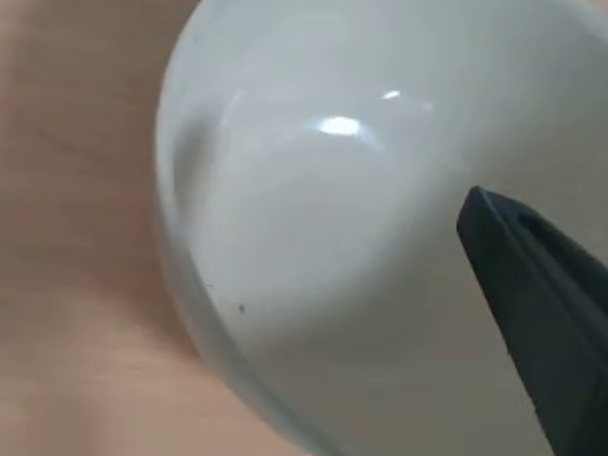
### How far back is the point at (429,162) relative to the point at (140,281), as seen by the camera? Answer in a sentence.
From the viewpoint, the point at (429,162) is farther than the point at (140,281) by approximately 40mm.

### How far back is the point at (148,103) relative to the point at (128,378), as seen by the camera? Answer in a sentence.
From the viewpoint, the point at (148,103) is farther than the point at (128,378) by approximately 31mm.

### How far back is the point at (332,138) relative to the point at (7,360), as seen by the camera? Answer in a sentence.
From the viewpoint, the point at (332,138) is farther than the point at (7,360) by approximately 55mm.

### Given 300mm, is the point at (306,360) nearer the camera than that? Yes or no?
yes

